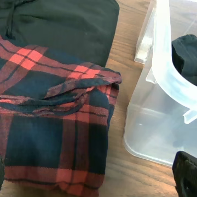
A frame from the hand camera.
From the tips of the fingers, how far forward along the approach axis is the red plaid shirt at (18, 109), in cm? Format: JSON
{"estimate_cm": 8.6}
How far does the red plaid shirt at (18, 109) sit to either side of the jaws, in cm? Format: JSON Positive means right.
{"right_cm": -6.7}
